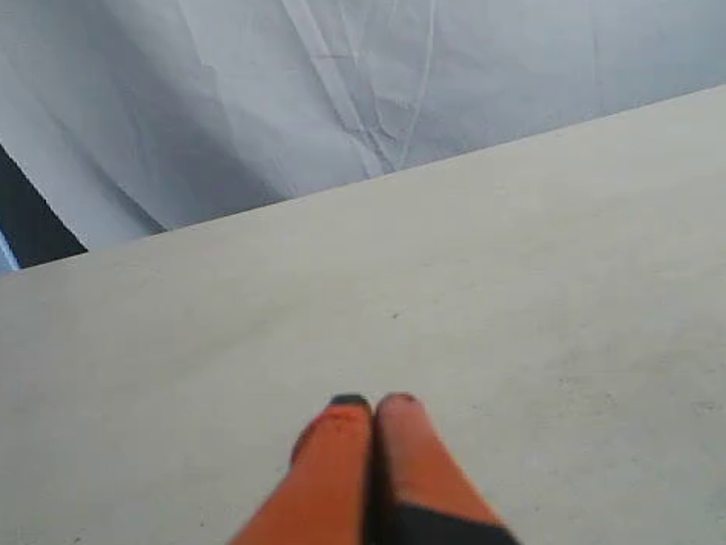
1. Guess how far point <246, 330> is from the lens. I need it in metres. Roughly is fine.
around 0.53 metres
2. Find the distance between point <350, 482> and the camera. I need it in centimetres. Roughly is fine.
around 9 centimetres
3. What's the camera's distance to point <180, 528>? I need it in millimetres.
around 380 millimetres
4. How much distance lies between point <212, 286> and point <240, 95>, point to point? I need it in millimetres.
around 260 millimetres
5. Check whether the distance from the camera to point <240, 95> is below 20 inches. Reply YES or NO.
NO
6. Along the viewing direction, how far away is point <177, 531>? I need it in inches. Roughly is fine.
around 15 inches
